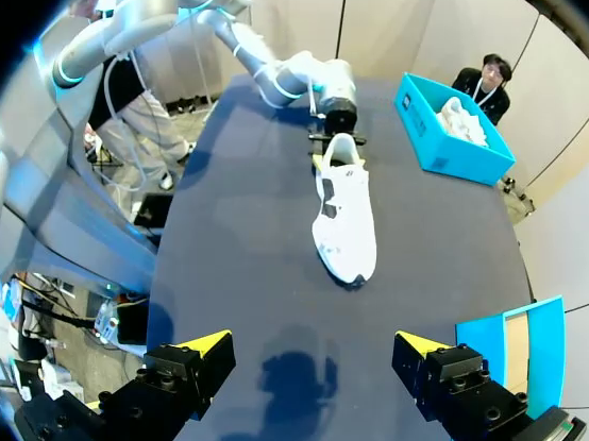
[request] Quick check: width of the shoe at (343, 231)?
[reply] around 9.7 centimetres
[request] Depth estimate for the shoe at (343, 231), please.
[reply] around 37.5 centimetres
